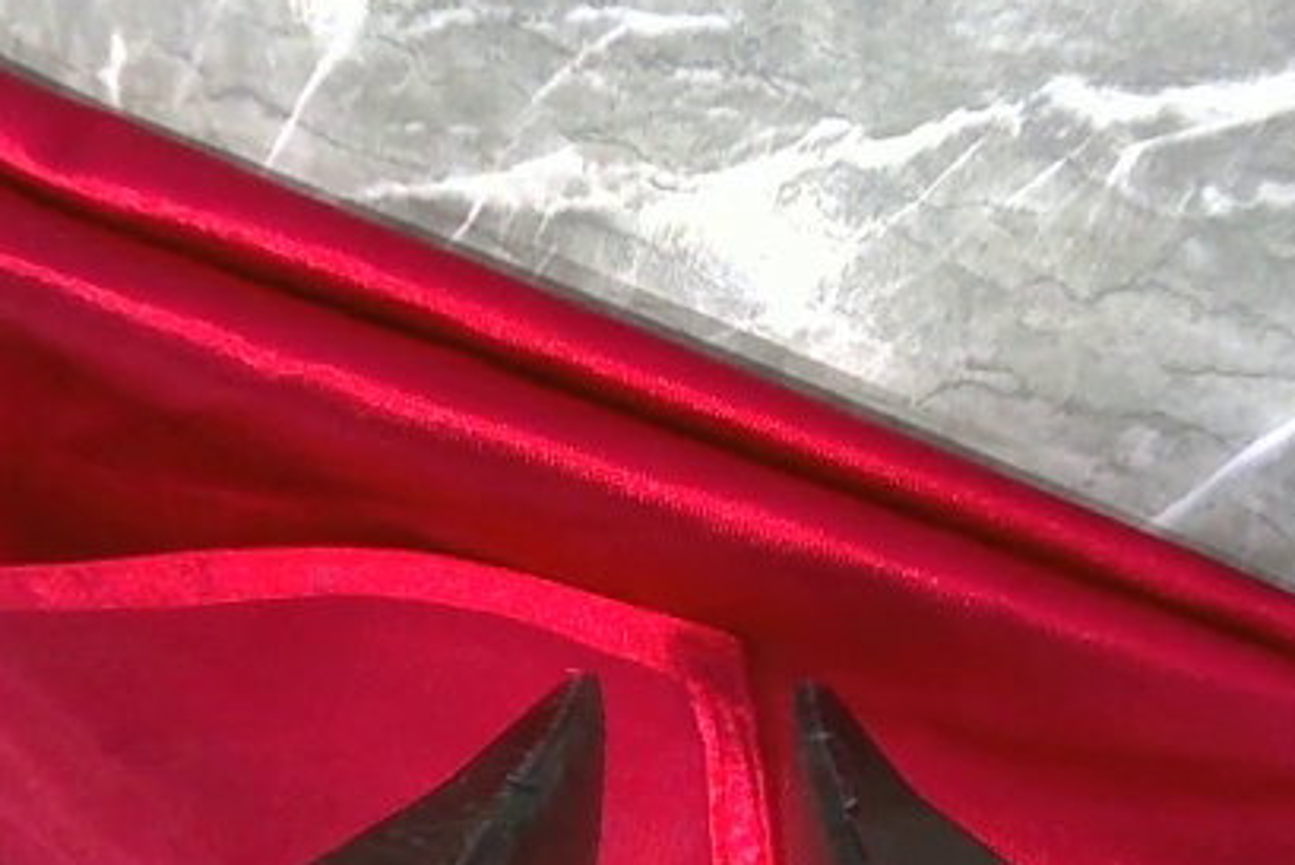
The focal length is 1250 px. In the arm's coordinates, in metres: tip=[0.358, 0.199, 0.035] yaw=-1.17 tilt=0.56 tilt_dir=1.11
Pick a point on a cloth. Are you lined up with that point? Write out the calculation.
Cloth: at (254, 495)
Going straight down, the gripper lands at: (738, 654)
Gap right in the image ≈ -0.076 m
Gap up in the image ≈ 0.011 m
Image right, in the arm's axes = (cos(yaw), sin(yaw)) = (cos(-1.17), sin(-1.17)) = (0.390, -0.921)
Image up, in the arm's axes = (-sin(yaw), cos(yaw)) = (0.921, 0.390)
Move = gap right × image right + gap up × image up = -0.076 × (0.390, -0.921) + 0.011 × (0.921, 0.390) = (-0.020, 0.074) m
Target = tip + move = (0.358, 0.199) + (-0.020, 0.074) = (0.338, 0.273) m
Distance to move = √((-0.020)² + 0.074²) = 0.077 m
Lined up (within 0.02 m)? 0.077 ≥ 0.02, so no
